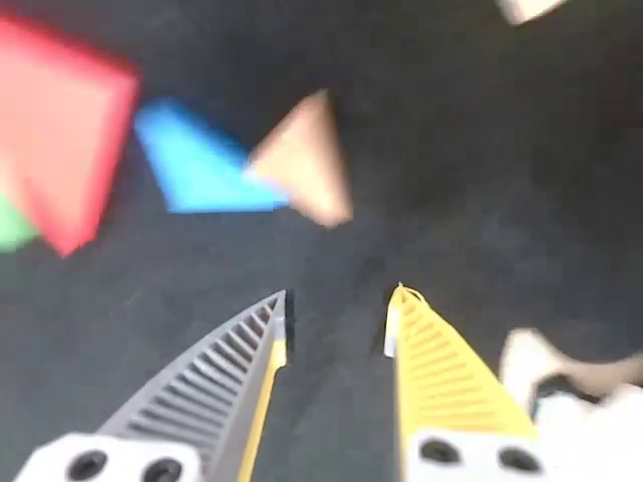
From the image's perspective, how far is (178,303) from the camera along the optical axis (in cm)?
17.6

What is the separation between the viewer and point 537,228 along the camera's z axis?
0.164m

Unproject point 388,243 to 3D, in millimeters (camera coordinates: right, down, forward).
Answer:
(28, 3, 165)

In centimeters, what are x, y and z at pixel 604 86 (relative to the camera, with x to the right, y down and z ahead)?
(9.1, -4.6, 14.1)

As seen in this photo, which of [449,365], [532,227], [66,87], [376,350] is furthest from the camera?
[376,350]

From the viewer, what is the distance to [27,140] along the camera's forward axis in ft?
0.470

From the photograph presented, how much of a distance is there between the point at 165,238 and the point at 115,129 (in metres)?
0.040

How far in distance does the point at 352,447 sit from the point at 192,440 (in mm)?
154

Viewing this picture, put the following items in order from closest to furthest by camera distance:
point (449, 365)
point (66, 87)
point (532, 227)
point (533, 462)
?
1. point (533, 462)
2. point (449, 365)
3. point (66, 87)
4. point (532, 227)

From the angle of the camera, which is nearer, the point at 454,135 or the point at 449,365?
the point at 449,365

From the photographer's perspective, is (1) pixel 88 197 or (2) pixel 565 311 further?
(2) pixel 565 311

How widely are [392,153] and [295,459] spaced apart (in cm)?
15.2

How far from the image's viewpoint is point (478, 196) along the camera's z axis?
158 millimetres

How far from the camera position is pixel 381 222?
0.528ft

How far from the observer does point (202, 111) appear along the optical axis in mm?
142

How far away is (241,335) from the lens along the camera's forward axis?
109 mm

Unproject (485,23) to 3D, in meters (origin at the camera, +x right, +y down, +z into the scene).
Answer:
(0.050, -0.061, 0.132)

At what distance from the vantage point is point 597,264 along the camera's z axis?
171mm

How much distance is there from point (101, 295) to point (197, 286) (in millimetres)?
36

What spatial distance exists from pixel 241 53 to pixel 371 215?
0.220ft

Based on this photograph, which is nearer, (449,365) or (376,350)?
(449,365)

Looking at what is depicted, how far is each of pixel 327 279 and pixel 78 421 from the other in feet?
0.429

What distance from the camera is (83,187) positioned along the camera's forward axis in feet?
0.494
